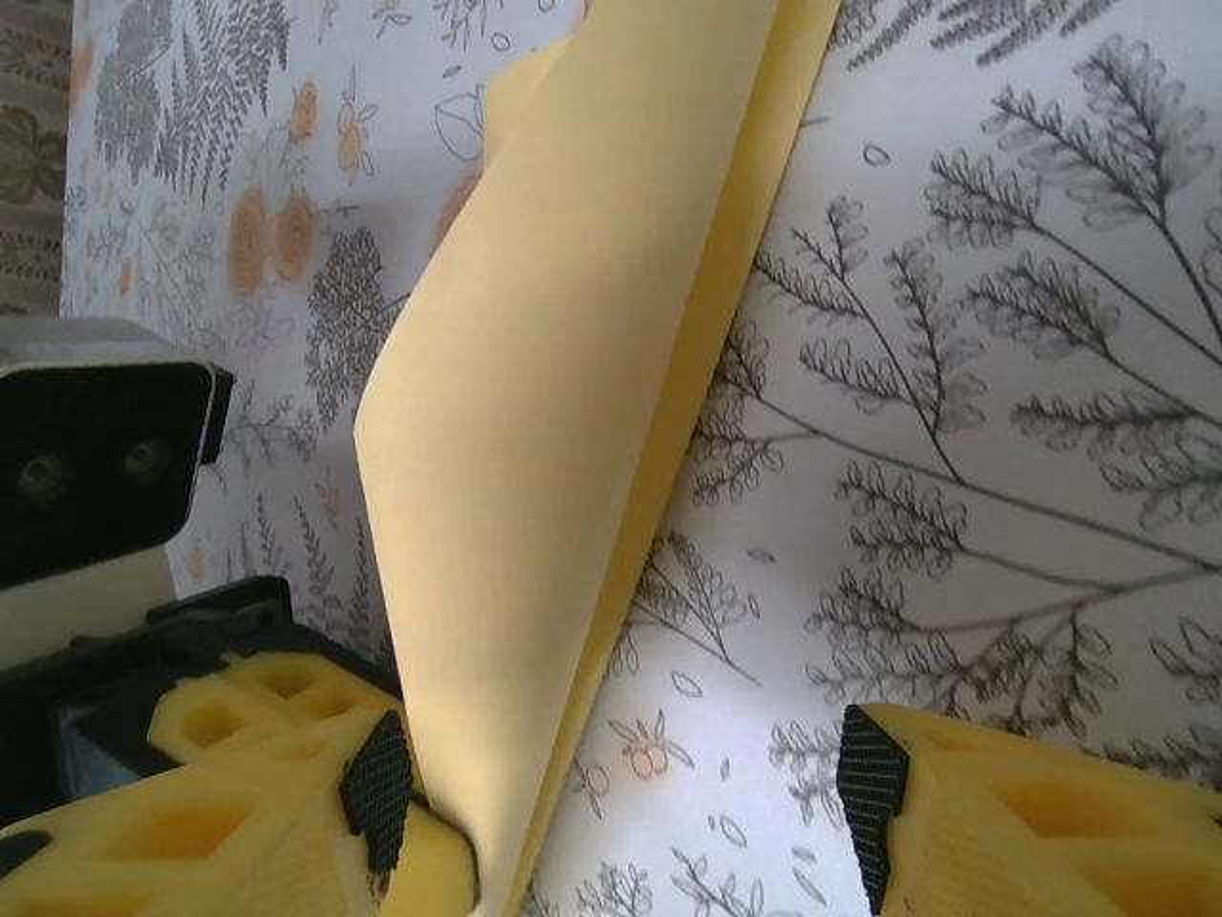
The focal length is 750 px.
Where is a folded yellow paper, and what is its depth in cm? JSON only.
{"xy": [554, 383], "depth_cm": 10.7}
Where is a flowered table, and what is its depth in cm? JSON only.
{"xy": [993, 383], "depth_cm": 9.3}
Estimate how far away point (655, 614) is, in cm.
13.1
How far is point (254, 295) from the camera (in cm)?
26.3
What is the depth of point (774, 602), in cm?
11.5
